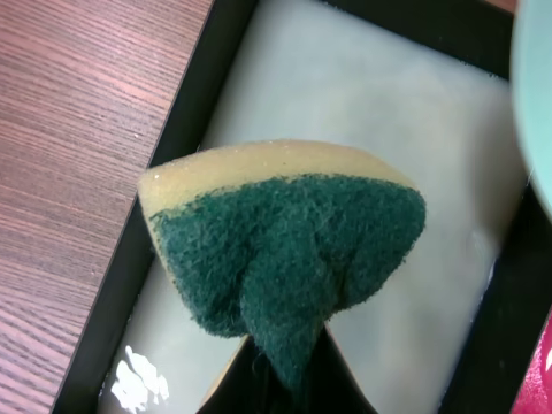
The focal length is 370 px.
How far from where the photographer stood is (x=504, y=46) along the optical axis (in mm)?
173

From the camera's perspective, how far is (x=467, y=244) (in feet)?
0.64

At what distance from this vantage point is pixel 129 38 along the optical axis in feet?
0.65

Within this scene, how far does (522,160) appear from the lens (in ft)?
0.64

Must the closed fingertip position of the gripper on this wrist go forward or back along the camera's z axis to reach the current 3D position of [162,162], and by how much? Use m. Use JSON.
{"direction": "forward", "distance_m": 0.068}

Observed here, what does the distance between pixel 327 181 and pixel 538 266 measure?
151mm

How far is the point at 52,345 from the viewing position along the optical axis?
0.20 metres

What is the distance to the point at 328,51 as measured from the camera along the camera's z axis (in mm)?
196

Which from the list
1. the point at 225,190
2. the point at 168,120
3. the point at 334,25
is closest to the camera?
the point at 225,190

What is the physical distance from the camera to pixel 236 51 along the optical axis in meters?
0.20

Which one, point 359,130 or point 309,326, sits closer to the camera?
point 309,326

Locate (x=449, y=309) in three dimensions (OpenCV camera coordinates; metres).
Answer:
(0.093, 0.055, 0.196)

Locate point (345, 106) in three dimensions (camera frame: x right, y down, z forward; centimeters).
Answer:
(3.7, -5.3, 19.6)

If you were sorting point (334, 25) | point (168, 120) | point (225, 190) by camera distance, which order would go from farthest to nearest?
point (334, 25), point (168, 120), point (225, 190)

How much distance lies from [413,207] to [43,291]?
7.78 inches

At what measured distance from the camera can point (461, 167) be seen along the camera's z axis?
19.5 centimetres

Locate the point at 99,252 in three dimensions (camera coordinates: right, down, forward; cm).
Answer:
(-9.3, 2.4, 19.9)

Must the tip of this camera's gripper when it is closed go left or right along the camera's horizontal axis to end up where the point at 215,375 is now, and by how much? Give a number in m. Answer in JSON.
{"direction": "left", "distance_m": 0.035}

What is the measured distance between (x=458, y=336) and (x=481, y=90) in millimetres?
133

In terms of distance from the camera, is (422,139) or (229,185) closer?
(229,185)

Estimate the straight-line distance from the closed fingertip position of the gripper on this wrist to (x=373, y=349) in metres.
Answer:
0.12

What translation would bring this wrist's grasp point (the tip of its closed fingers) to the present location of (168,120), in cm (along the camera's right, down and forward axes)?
(-4.7, -7.0, 6.1)

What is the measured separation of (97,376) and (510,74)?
0.26m

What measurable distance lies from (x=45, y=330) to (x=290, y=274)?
185 millimetres

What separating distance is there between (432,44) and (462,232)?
0.10 metres

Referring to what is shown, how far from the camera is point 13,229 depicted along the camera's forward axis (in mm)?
199

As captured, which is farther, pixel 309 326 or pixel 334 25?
pixel 334 25
